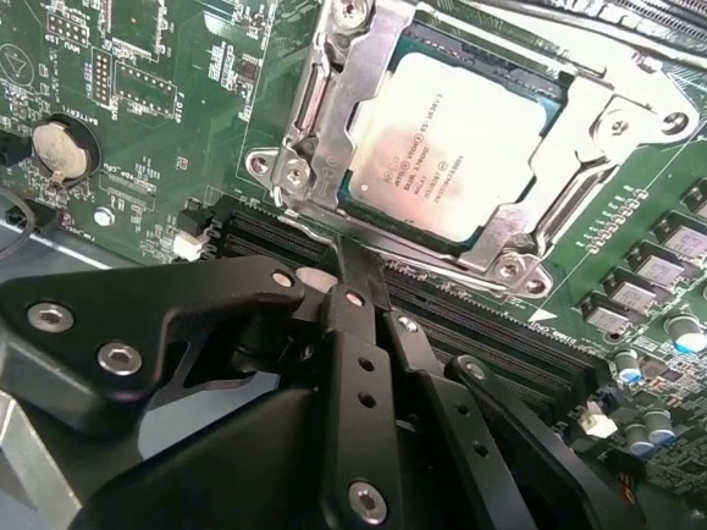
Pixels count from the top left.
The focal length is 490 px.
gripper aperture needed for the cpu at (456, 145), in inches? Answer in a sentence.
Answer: To fit around the cpu at (456, 145), the fingers should spread 1.8 in.
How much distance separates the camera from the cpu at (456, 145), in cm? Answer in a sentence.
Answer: The distance from the camera to the cpu at (456, 145) is 12.6 cm.
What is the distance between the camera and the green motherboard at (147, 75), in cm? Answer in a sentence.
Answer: The z-distance from the camera to the green motherboard at (147, 75) is 14.5 cm.
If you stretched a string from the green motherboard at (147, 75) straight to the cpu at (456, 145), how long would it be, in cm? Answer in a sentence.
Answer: Measured point to point, the green motherboard at (147, 75) and the cpu at (456, 145) are 9.4 cm apart.
